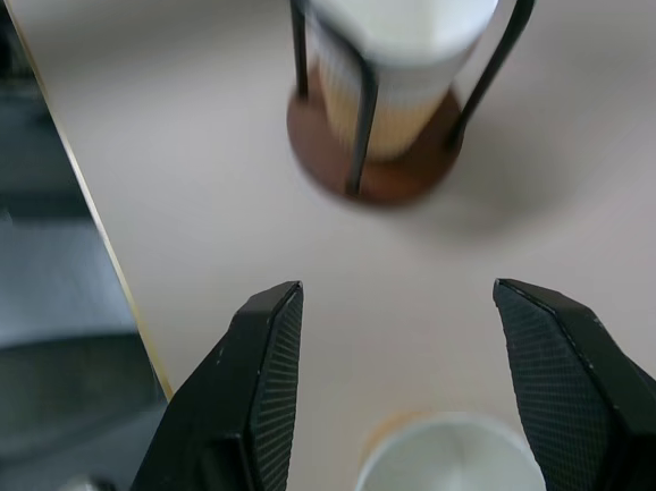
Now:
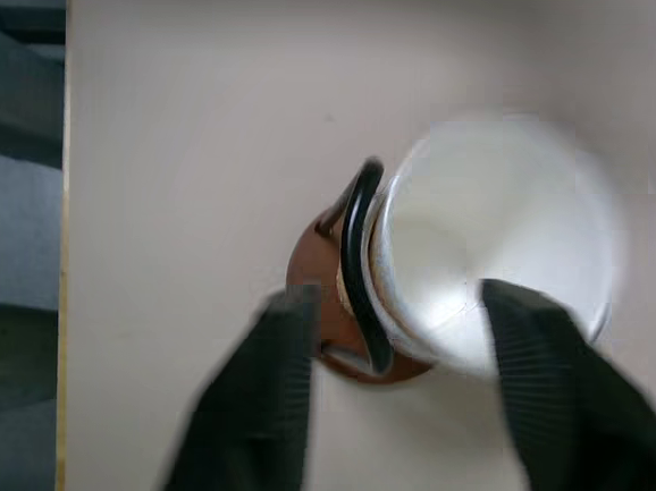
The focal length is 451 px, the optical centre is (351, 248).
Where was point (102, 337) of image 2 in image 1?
[165, 265]
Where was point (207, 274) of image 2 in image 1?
[228, 180]
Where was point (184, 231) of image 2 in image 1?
[194, 153]
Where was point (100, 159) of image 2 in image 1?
[100, 124]
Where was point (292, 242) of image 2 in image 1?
[288, 124]
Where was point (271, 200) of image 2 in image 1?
[255, 97]
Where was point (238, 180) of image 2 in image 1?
[220, 93]
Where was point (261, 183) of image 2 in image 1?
[240, 87]
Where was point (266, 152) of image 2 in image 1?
[233, 60]
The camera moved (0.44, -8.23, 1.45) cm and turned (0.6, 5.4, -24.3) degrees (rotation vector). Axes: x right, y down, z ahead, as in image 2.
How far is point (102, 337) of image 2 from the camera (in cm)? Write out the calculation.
Same point in image 1: (165, 265)
Lens distortion: small
With the camera's turn undone = (165, 265) rotated by (-0.6, -5.4, 24.3) degrees = (124, 180)
Parallax in y = 180 - 337 = -157 px
Pixels from centre = 180 - 248 = -68 px
Depth = (focal length × move down - pixels from centre × move ahead) / parallax = (451 × (-8.23) - (-68) × 1.45) / (-157) = (-3711.73 - (-98.6)) / (-157) = -3613.13 / (-157) = 23.0 cm
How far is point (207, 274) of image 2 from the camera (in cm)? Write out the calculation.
Same point in image 1: (228, 180)
Lens distortion: small
With the camera's turn undone = (228, 180) rotated by (-0.6, -5.4, 24.3) degrees = (222, 128)
Parallax in y = 128 - 274 = -146 px
Pixels from centre = 128 - 248 = -120 px
Depth = (focal length × move down - pixels from centre × move ahead) / parallax = (451 × (-8.23) - (-120) × 1.45) / (-146) = (-3711.73 - (-174)) / (-146) = -3537.73 / (-146) = 24.2 cm
